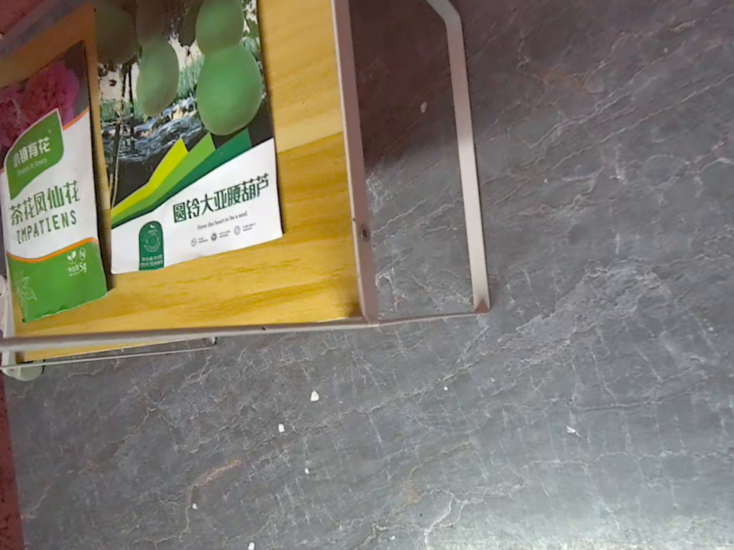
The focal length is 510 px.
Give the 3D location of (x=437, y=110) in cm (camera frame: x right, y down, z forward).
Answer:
(5.6, -11.5, 39.1)

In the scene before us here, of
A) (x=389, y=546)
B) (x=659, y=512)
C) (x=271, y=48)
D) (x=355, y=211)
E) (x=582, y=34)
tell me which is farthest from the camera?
(x=389, y=546)

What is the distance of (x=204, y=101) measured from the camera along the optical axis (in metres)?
0.282

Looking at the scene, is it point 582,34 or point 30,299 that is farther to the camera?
point 30,299

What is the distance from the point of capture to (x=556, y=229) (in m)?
0.337

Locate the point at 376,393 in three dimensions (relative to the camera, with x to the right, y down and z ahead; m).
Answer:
(0.009, 0.091, 0.411)

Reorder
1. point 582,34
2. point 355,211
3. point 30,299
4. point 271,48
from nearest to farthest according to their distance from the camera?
1. point 355,211
2. point 271,48
3. point 582,34
4. point 30,299

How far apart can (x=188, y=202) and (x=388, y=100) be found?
7.59 inches

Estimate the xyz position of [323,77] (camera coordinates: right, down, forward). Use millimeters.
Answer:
(-18, -83, 244)

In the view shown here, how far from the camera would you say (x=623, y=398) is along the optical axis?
30.7cm

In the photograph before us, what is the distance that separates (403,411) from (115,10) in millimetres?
304

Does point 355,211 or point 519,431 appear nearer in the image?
point 355,211

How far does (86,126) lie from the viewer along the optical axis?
0.340 m

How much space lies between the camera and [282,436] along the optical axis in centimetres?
46.2

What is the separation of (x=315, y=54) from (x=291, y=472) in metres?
0.336

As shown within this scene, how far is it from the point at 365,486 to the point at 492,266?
0.200 m

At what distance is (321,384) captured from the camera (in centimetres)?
44.1

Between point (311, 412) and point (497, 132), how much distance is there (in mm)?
264

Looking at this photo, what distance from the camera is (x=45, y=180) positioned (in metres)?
0.354

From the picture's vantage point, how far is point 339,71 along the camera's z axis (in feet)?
0.786

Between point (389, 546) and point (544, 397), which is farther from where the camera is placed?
point (389, 546)

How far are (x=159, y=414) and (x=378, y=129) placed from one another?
0.361 m

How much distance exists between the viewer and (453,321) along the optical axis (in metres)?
0.377
